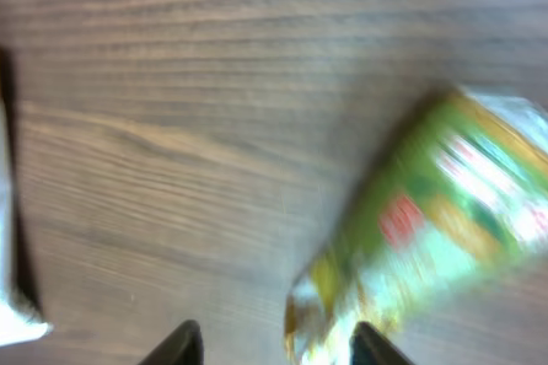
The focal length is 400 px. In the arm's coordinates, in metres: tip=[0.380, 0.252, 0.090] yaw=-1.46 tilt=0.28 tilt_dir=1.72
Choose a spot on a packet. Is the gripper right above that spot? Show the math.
Packet: at (484, 192)
Where the gripper would land: (335, 185)
Error right in the picture: about 0.048 m
Error up in the picture: about 0.025 m
Picture right, in the arm's axes = (cos(yaw), sin(yaw)) = (cos(-1.46), sin(-1.46)) = (0.111, -0.994)
Picture up, in the arm's axes = (-sin(yaw), cos(yaw)) = (0.994, 0.111)
Move = error right * picture right + error up * picture up = 0.048 * (0.111, -0.994) + 0.025 * (0.994, 0.111) = (0.030, -0.045) m
Target = tip + move = (0.380, 0.252) + (0.030, -0.045) = (0.410, 0.207) m
Length of the move = sqrt(0.030^2 + (-0.045)^2) = 0.054 m
Lined up (within 0.02 m)? 0.054 >= 0.02, so no
